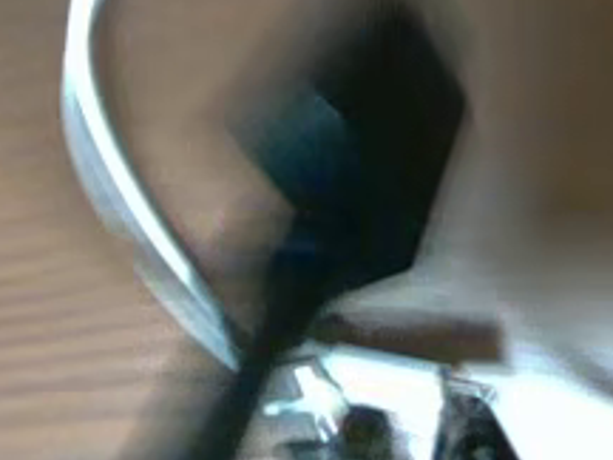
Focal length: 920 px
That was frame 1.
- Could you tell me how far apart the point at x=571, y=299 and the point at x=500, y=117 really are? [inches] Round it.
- 1in
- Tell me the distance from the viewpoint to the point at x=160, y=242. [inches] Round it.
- 6in
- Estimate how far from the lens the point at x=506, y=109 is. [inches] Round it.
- 5in
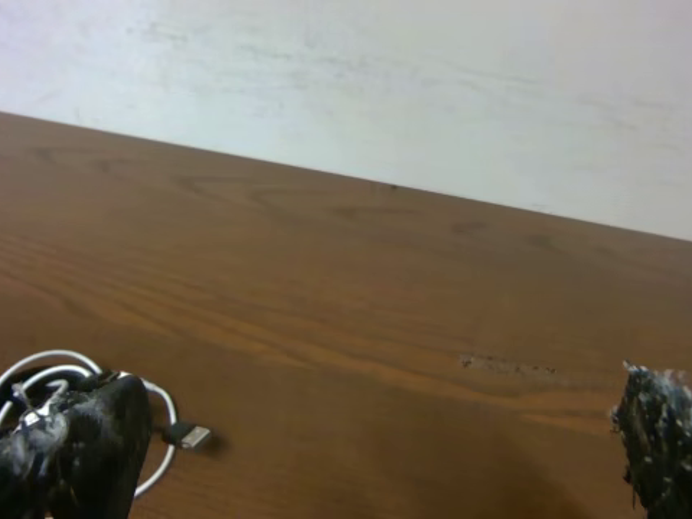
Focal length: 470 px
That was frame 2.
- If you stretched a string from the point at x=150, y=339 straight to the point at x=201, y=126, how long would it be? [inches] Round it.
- 15in
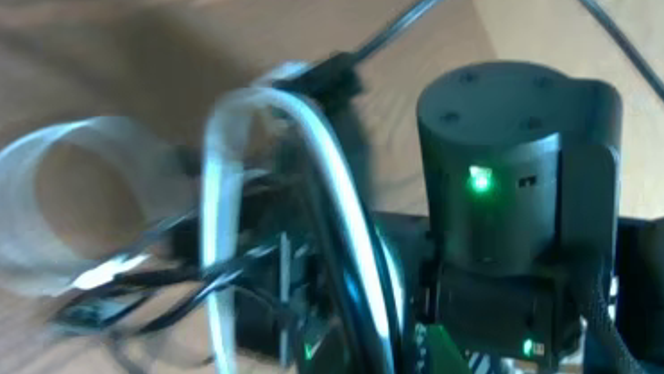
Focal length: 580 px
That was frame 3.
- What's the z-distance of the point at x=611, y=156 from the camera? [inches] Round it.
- 7in
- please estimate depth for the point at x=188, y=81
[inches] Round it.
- 17in
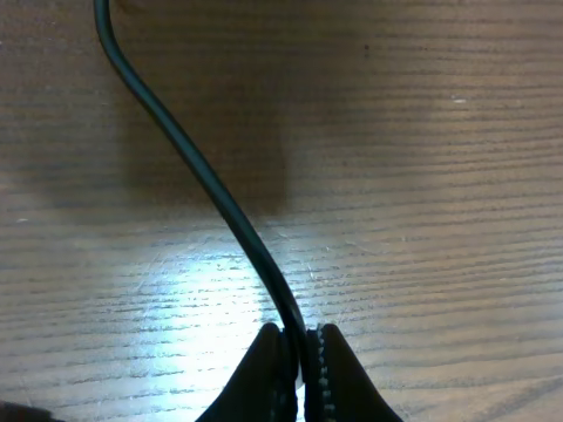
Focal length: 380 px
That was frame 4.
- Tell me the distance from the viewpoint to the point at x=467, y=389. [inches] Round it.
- 6in
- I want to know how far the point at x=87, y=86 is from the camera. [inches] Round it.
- 4in
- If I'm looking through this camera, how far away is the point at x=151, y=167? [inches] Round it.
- 5in
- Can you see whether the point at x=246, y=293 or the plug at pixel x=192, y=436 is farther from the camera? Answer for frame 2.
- the point at x=246, y=293
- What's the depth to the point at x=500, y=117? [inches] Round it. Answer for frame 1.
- 5in
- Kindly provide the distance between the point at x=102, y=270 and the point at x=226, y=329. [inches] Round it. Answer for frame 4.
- 2in
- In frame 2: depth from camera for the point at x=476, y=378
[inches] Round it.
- 13in
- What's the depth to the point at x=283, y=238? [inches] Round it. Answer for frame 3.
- 9in
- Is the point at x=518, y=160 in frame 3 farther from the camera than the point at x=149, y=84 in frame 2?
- no
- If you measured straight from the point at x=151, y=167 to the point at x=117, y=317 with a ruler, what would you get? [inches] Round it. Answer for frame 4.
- 2in
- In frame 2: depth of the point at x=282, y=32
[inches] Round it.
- 22in
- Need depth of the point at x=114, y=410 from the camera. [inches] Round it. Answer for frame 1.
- 7in
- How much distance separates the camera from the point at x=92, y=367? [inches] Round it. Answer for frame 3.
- 13in
